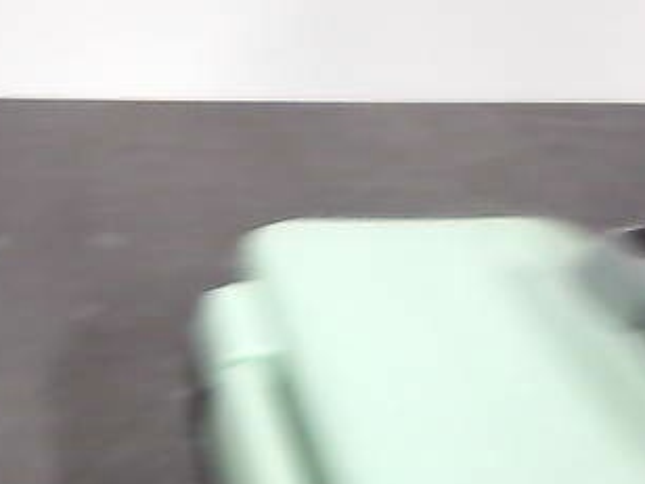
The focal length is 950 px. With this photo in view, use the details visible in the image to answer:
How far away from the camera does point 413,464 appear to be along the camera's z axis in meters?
0.310

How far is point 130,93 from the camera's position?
0.722 m

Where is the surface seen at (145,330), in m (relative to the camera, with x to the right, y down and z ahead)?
(-0.092, 0.045, 0.486)

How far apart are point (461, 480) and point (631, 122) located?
551mm

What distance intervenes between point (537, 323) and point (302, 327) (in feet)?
0.313

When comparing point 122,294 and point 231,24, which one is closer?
point 122,294

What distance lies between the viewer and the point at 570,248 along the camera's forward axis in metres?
0.444

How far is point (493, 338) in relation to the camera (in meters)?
0.376

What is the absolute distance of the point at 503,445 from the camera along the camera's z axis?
1.063 ft

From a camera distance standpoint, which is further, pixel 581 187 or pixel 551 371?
pixel 581 187

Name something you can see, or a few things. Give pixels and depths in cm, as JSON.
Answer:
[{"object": "flat griddle cover", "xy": [476, 462], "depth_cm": 31.5}]

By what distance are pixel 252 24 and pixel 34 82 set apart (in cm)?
16.6

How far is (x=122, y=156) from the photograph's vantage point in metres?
0.640

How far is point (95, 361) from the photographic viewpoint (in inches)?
18.07

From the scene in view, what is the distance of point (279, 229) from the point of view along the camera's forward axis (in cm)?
42.2

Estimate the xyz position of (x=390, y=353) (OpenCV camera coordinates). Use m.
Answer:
(0.025, 0.042, 0.358)

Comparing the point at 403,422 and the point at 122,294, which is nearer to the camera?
the point at 403,422

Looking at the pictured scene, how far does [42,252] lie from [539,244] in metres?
0.270
